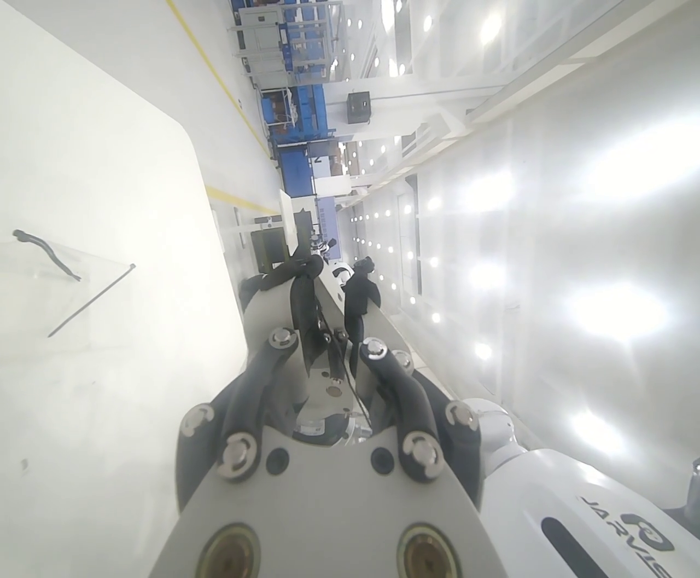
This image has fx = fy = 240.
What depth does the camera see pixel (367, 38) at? I'd estimate 6.03 m.
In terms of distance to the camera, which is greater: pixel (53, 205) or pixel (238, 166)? My answer is pixel (238, 166).
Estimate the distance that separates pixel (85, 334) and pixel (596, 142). They're about 6.92 m apart.
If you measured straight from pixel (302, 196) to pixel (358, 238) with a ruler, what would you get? Looks like 2.33 m.
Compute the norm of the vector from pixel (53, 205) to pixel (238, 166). I'd say 3.55 m.
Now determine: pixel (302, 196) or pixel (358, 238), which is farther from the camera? Pixel (358, 238) is the more distant one.
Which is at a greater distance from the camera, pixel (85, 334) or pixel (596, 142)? Pixel (596, 142) is the farther one.
